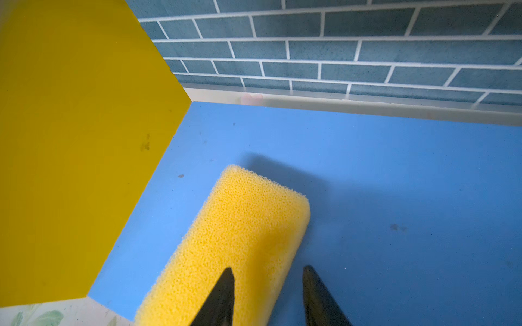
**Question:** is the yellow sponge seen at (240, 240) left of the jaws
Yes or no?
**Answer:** yes

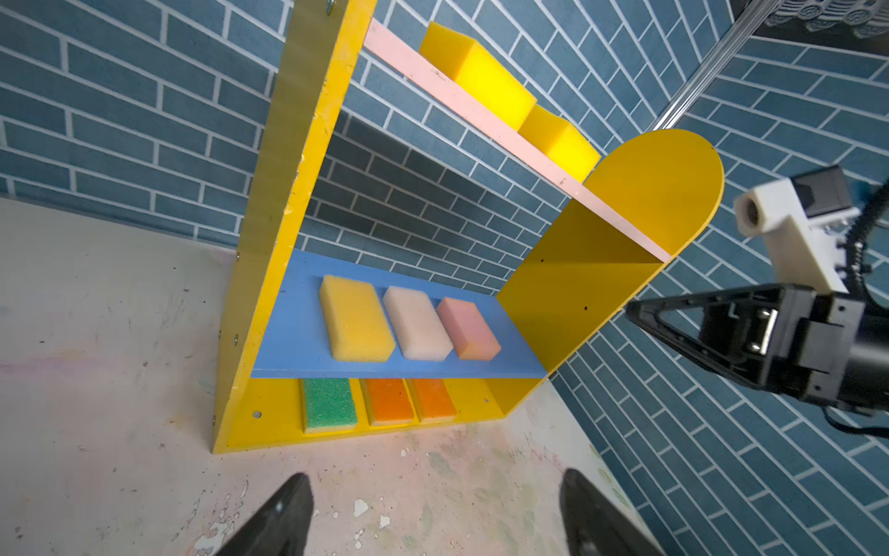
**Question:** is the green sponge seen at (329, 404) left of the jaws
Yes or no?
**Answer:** yes

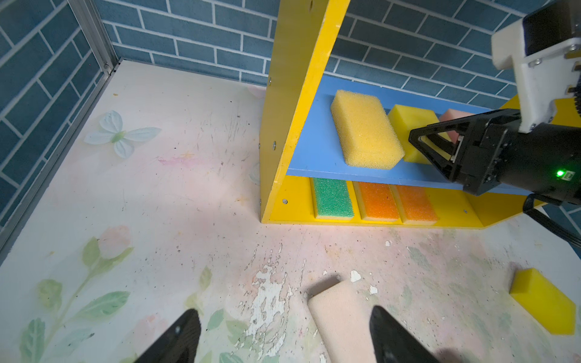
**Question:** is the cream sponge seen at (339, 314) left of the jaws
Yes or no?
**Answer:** no

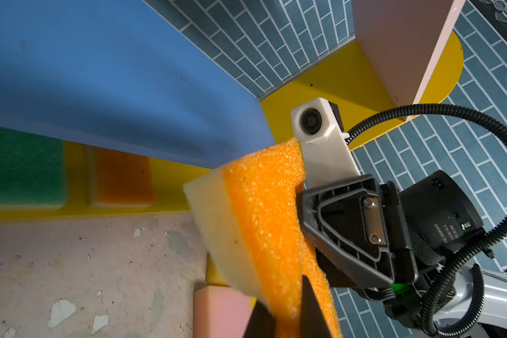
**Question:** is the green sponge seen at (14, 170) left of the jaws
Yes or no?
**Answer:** yes

